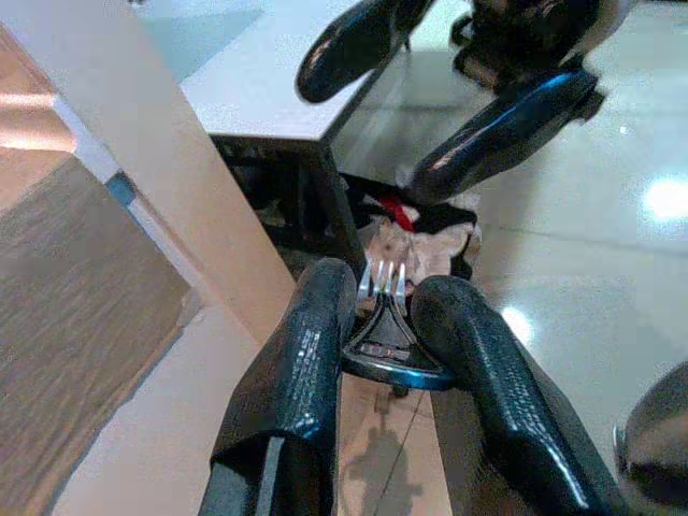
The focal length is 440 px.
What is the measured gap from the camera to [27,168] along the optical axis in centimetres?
32.1

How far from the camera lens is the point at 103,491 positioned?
1.379ft

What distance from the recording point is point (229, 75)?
20.89 inches

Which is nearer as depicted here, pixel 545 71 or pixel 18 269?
pixel 545 71

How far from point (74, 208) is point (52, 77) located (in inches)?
3.58

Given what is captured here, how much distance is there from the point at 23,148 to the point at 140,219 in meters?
0.100

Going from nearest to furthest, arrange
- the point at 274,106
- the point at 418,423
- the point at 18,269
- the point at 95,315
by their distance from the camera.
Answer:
1. the point at 18,269
2. the point at 95,315
3. the point at 274,106
4. the point at 418,423

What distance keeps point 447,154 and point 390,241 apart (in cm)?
74.8

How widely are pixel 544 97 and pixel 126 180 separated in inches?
13.39

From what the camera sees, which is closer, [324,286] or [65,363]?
[324,286]

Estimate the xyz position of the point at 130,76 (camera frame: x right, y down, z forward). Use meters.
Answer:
(-0.175, -0.143, 0.345)

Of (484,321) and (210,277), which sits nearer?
(484,321)

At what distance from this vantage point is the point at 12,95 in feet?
1.101

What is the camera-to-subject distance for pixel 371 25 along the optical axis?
0.577 ft

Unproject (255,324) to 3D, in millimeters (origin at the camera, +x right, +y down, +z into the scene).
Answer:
(-122, 86, 560)

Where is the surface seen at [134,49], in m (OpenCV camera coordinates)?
(-0.171, -0.164, 0.342)

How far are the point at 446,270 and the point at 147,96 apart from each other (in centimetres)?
63.7

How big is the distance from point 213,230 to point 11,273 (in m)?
0.187

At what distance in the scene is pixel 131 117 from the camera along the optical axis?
0.353m

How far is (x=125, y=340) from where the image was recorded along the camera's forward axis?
39.7 cm

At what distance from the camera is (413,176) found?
147 mm

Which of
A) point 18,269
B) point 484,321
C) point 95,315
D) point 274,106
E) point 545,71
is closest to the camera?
point 484,321

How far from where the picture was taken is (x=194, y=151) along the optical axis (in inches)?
16.32
